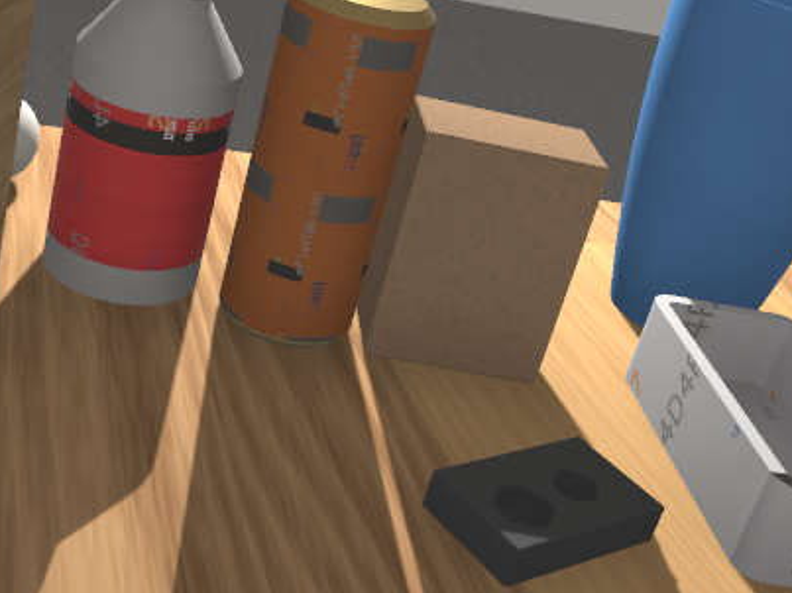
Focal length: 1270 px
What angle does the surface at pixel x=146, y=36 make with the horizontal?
Around 55°

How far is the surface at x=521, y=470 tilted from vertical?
Around 90°

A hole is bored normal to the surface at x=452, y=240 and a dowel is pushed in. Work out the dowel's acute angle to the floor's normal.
Around 90°

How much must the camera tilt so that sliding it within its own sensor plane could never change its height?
Around 64°

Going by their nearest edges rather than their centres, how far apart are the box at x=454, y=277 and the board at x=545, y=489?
Around 6 cm

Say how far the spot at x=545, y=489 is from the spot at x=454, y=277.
Around 10 cm

